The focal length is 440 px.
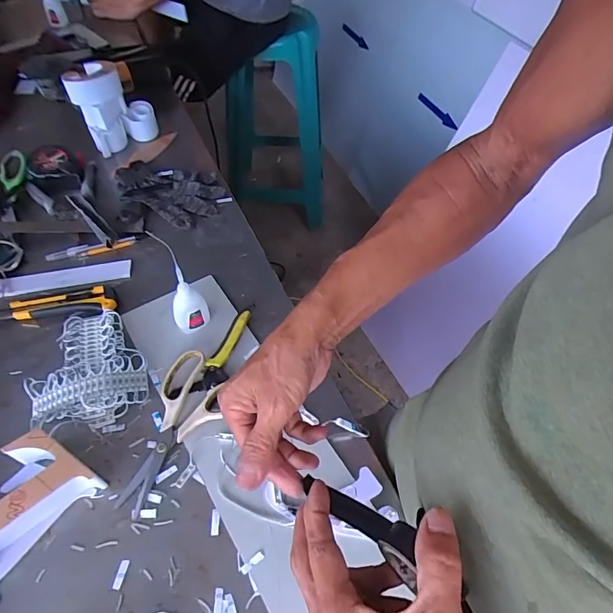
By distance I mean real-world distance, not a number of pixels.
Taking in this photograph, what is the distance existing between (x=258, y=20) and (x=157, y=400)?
1066mm

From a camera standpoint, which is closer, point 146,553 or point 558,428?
point 558,428

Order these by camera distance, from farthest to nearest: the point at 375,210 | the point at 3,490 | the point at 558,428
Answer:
the point at 375,210 → the point at 3,490 → the point at 558,428

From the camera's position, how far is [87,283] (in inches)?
24.69

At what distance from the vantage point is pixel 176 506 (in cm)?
46.3

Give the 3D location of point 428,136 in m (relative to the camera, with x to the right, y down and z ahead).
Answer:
(0.522, -0.729, 1.867)

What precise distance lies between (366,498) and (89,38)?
1098 millimetres

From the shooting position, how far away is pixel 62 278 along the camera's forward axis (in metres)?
0.632

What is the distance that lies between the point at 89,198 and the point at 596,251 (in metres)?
0.712

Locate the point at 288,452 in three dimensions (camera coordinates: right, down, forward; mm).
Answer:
(-15, 123, 367)

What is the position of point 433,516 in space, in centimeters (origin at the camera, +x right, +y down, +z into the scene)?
(7.7, 12.8, 26.6)

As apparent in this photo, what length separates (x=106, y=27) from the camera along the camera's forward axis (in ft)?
3.434

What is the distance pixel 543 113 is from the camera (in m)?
0.299

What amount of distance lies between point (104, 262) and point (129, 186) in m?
0.165

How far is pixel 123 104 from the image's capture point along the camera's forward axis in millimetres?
792

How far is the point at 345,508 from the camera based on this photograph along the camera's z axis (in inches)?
12.37

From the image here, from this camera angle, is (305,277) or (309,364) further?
(305,277)

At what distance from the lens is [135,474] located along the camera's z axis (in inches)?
18.88

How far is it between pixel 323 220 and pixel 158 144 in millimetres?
1185

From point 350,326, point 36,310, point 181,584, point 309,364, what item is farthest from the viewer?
point 36,310

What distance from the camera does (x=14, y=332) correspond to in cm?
58.2

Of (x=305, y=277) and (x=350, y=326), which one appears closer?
(x=350, y=326)

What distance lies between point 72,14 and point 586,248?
1270mm
